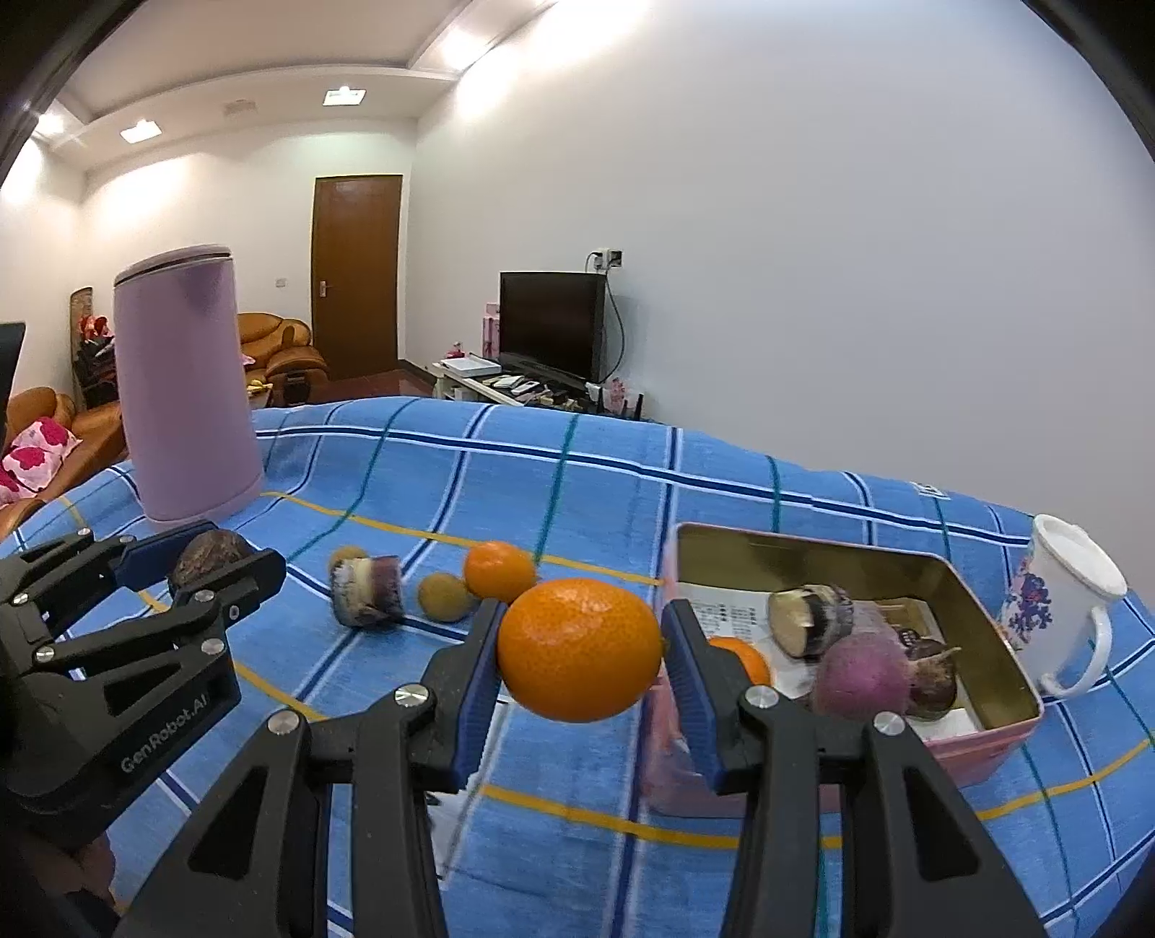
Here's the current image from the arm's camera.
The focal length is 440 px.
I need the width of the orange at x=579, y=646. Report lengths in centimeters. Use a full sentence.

The width across the orange at x=579, y=646 works out to 3.9 centimeters.

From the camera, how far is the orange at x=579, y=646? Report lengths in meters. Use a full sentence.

In this image, the depth of the orange at x=579, y=646 is roughly 0.093 meters.

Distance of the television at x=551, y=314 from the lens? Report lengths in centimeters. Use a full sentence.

The camera is separated from the television at x=551, y=314 by 184.3 centimeters.

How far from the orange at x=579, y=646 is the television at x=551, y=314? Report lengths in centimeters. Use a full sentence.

As the crow flies, the television at x=551, y=314 to the orange at x=579, y=646 is 194.7 centimeters.

